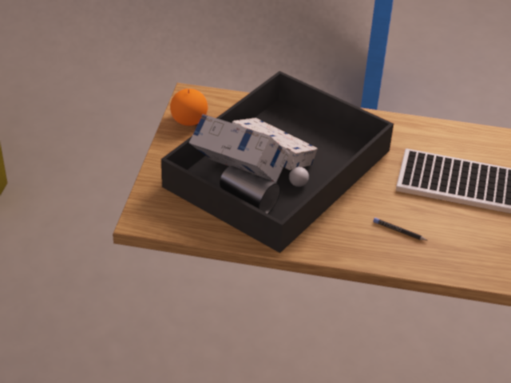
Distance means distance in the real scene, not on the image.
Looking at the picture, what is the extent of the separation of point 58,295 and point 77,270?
0.363ft

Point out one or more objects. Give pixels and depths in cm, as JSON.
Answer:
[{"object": "ball", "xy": [299, 176], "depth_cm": 200.5}, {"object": "cup", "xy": [251, 188], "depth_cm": 192.9}]

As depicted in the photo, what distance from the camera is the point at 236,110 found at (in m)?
2.120

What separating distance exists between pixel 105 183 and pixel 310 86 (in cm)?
122.4

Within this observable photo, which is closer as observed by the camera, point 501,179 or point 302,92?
point 501,179

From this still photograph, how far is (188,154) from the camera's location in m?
2.037

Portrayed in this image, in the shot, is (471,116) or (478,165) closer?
(478,165)

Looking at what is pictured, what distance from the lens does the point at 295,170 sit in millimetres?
2012

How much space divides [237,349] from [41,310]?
0.569 metres

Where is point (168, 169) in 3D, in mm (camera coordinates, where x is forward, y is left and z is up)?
(1974, 174, 44)

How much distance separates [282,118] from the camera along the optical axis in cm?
220.2

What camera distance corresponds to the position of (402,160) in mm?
2090

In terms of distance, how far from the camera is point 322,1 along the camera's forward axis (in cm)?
410.9

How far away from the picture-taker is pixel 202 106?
7.007 feet

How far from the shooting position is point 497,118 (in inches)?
139.80

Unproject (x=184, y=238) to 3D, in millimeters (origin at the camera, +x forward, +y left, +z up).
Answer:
(1913, 137, -90)

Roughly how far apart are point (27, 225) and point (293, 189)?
1301 millimetres

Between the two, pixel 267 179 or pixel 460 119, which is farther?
pixel 460 119
